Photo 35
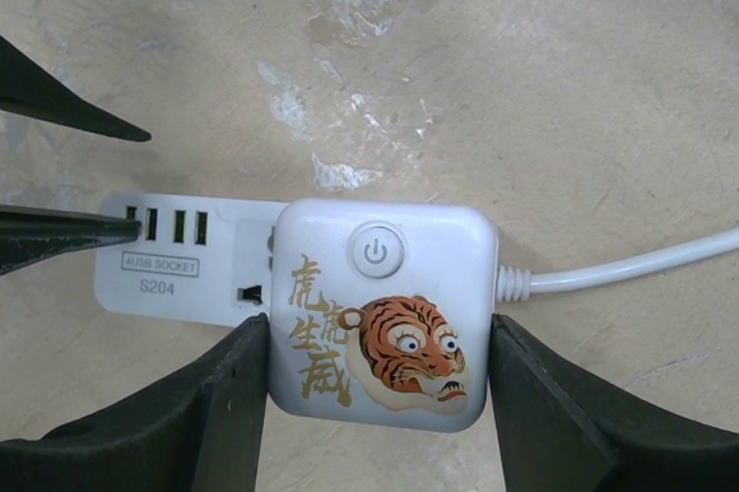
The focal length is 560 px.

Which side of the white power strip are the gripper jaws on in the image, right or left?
right
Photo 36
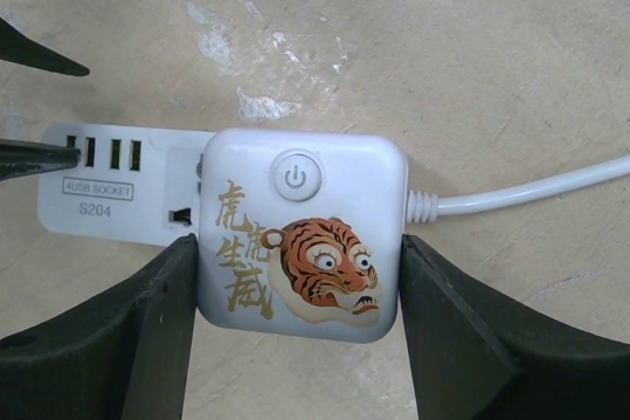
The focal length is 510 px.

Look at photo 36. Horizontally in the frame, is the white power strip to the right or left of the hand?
left
